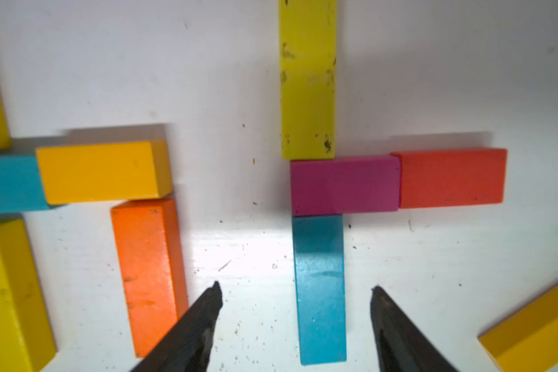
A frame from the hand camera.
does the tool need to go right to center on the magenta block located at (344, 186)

Yes

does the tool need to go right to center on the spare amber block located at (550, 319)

Yes

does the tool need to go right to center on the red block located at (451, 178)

Yes

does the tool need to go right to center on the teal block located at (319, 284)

Yes

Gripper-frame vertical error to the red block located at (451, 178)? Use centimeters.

The up/down move of the end effector in its own frame that lines it up with the red block located at (451, 178) is 3 cm up.

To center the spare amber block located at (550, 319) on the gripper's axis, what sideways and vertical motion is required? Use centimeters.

Move the gripper 16 cm right and 5 cm down.

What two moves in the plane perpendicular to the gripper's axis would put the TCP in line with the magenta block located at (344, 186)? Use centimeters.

To center the magenta block located at (344, 186) on the tool axis, the gripper moves 3 cm right and 3 cm up.

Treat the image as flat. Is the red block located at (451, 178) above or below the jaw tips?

In the image, the red block located at (451, 178) is above the jaw tips.

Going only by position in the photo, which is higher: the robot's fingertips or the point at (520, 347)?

The robot's fingertips are higher in the photo.

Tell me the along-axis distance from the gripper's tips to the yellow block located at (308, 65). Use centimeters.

6 cm or so.

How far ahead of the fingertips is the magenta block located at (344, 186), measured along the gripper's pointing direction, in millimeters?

About 44 mm, forward only.

